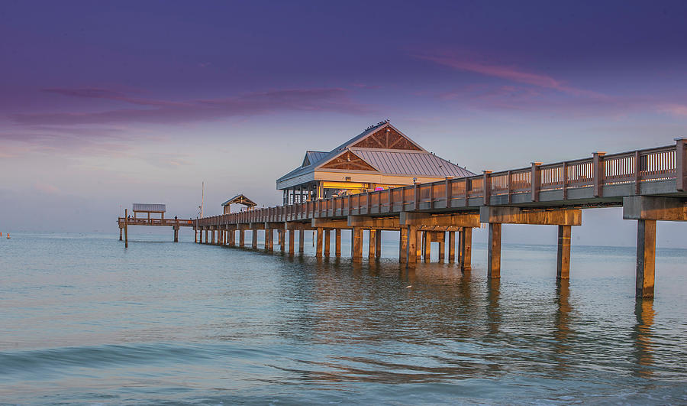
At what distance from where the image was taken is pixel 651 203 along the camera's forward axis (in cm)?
2209

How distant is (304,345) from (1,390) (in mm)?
6130

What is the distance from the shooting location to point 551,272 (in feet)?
156

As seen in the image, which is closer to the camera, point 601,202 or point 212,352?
point 212,352

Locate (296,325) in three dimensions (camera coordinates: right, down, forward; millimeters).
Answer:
(-1260, 3277, 17969)

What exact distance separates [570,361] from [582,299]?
46.7 ft

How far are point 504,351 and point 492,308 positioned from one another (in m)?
8.22

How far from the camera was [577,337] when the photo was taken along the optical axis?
16.3 m

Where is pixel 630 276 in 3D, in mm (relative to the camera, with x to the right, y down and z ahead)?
(19274, 4914, 44906)

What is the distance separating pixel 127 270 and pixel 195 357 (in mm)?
30059

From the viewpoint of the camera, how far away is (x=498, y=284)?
105 ft

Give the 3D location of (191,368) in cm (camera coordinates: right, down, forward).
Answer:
(-285, 310, 1255)

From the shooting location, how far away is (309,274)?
38.5 m

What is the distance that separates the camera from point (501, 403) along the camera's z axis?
10117 mm

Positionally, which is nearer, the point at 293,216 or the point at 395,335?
the point at 395,335

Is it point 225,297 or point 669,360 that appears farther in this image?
point 225,297

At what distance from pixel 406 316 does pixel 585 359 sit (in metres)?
7.12

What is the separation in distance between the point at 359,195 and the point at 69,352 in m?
34.2

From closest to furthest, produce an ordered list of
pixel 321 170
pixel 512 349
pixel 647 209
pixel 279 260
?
1. pixel 512 349
2. pixel 647 209
3. pixel 279 260
4. pixel 321 170

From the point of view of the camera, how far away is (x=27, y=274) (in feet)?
122

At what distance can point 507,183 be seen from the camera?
30250mm

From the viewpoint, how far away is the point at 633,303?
982 inches

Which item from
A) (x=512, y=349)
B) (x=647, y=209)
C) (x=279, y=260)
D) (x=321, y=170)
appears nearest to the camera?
(x=512, y=349)
